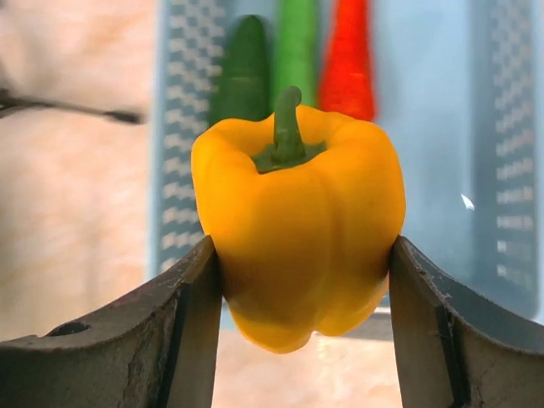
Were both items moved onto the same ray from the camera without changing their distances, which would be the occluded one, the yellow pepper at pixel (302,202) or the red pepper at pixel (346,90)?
the red pepper
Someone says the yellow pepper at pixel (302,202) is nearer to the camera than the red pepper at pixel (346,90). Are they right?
yes
